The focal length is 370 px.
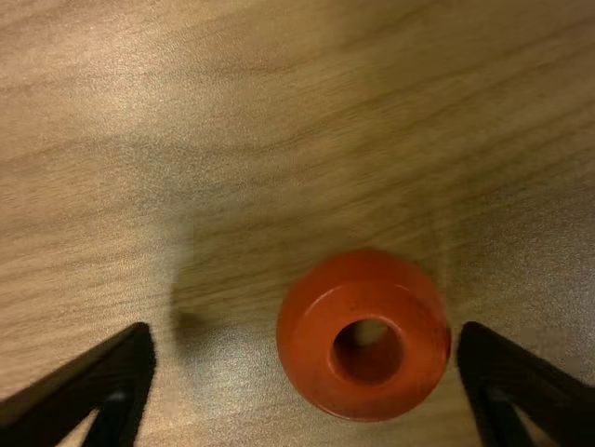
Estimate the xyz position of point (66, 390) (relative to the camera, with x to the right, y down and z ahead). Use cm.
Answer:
(-3.9, 2.8, 6.0)

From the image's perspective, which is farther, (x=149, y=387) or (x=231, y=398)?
(x=231, y=398)

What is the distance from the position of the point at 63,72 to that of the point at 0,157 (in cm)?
2.9

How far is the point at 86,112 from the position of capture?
0.093 metres

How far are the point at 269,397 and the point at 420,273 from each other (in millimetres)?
59

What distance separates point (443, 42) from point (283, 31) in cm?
4.0

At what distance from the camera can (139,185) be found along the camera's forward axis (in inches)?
3.81

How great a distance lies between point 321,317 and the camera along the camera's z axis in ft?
0.270

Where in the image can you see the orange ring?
[362, 300]

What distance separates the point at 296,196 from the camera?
0.318 ft

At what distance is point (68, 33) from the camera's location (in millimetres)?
90

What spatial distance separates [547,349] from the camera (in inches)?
4.11

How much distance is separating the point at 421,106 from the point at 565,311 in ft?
0.233

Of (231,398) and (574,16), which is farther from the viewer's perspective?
(231,398)

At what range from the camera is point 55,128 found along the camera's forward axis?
0.094m

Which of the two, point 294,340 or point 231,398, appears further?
point 231,398

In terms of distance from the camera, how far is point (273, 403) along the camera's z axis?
109mm

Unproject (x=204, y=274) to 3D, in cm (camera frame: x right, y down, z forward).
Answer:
(-2.7, 1.5, 10.1)
